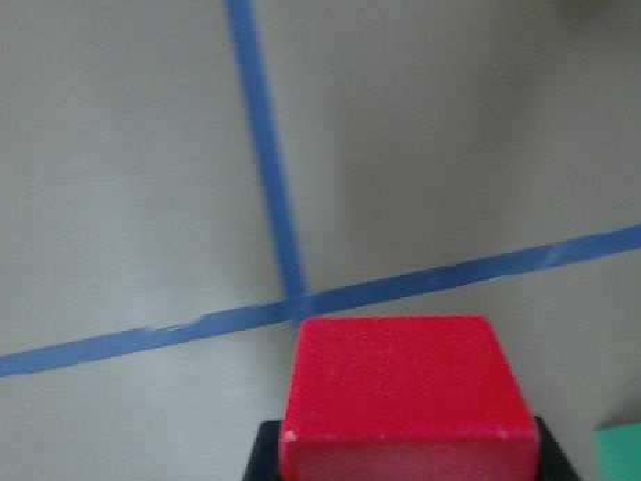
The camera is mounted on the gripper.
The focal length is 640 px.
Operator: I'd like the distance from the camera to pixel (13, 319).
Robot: 27.9 cm.
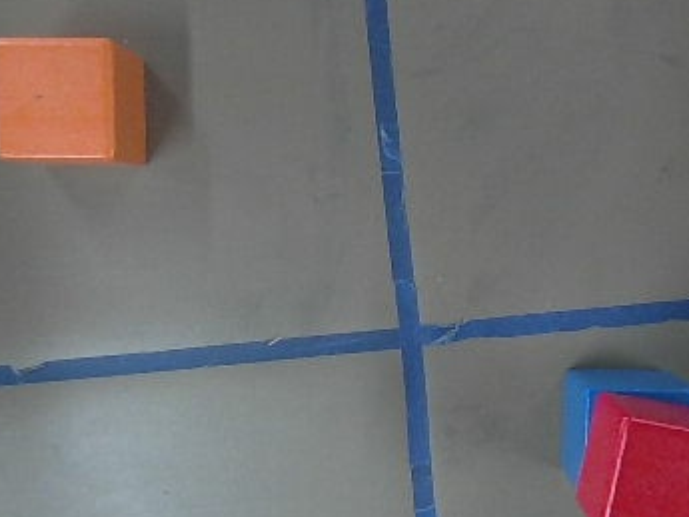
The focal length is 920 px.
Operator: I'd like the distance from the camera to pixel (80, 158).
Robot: 39.3 cm.
